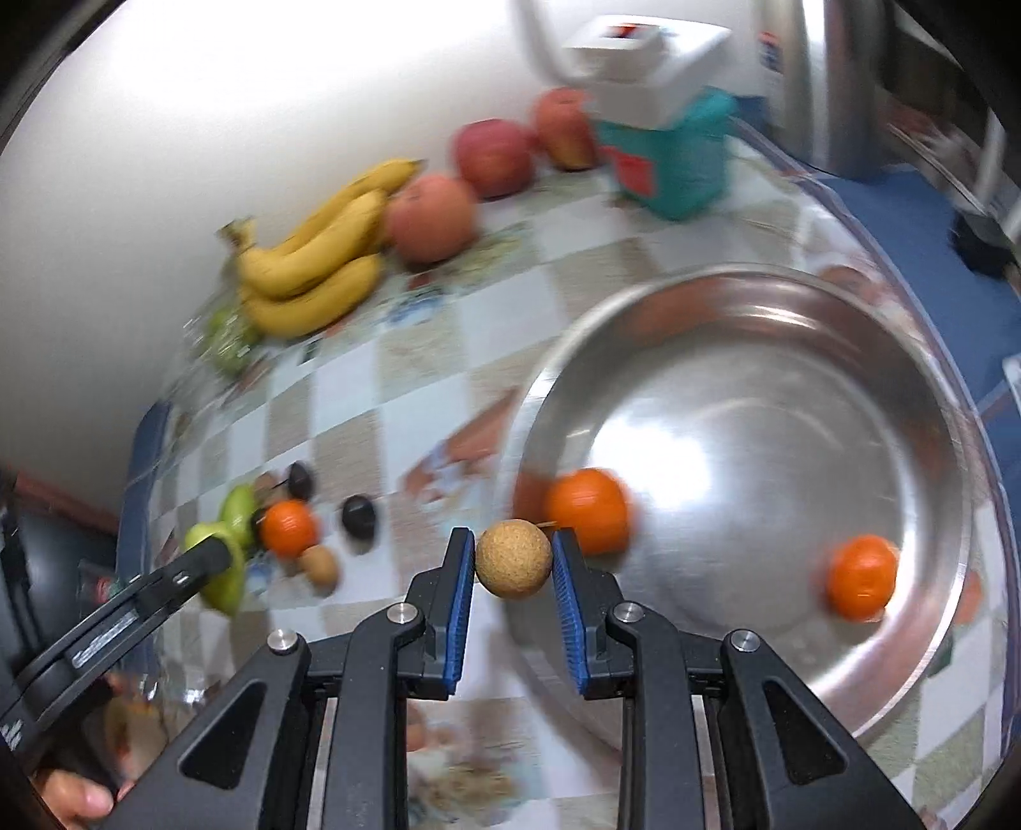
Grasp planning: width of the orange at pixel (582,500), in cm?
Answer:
Probably around 3.4 cm.
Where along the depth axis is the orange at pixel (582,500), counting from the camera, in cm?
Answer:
15.2 cm.
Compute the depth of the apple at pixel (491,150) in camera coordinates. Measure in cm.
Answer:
The depth is 25.1 cm.
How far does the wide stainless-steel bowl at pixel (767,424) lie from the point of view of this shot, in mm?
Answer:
160 mm, roughly.
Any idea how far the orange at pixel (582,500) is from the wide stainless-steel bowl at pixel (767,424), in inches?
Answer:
Just about 4.0 in.
